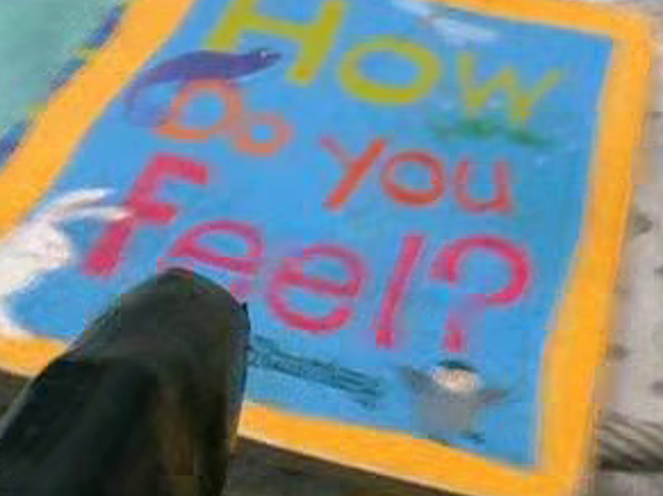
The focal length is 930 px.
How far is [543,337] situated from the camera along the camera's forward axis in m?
0.222

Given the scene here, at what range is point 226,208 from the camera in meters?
0.251

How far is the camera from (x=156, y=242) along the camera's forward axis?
0.797ft

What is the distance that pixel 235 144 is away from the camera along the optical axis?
0.268 metres

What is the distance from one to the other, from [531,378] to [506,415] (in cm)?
1.2

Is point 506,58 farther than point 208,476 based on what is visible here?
Yes

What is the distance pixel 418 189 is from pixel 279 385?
7.3 cm

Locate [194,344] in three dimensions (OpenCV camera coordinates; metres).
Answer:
(-0.012, 0.009, 0.085)

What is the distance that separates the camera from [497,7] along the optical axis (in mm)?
312

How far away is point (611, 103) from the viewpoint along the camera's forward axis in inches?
10.96

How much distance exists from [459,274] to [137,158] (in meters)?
0.095

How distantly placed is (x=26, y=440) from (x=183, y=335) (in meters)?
0.020

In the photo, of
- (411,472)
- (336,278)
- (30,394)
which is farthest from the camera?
(336,278)

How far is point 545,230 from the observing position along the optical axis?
245mm

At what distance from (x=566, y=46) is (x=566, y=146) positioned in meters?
0.047

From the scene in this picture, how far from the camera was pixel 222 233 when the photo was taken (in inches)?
9.65

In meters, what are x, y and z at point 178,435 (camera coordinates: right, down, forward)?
(-0.013, 0.016, 0.079)

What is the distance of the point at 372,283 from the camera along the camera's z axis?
0.234m

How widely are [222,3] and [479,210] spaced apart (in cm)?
12.0

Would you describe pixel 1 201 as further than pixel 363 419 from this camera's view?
Yes

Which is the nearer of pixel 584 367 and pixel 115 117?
pixel 584 367

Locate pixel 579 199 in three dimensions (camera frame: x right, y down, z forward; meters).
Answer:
(0.069, -0.013, 0.253)

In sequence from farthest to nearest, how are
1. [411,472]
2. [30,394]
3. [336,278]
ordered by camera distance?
[336,278] > [411,472] > [30,394]
